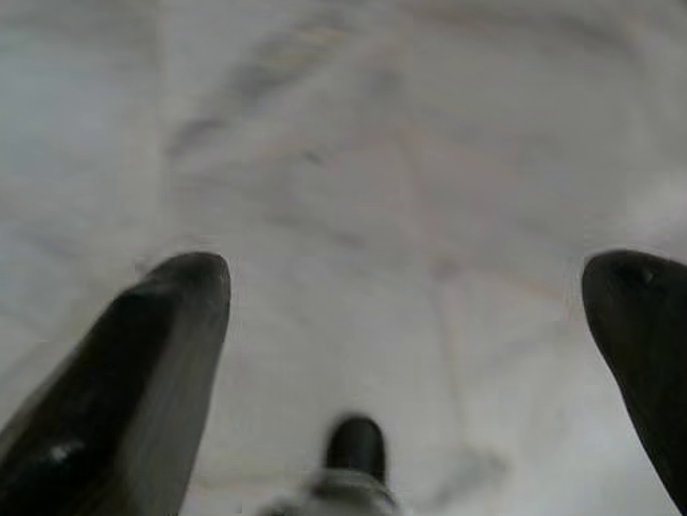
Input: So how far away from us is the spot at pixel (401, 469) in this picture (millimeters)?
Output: Approximately 632 mm
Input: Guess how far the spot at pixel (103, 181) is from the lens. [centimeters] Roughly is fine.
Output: Approximately 78 cm
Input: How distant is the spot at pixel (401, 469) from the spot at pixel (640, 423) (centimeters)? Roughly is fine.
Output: Approximately 59 cm
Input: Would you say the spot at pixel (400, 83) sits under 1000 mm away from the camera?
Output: Yes
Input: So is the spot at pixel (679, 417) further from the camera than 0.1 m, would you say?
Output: No
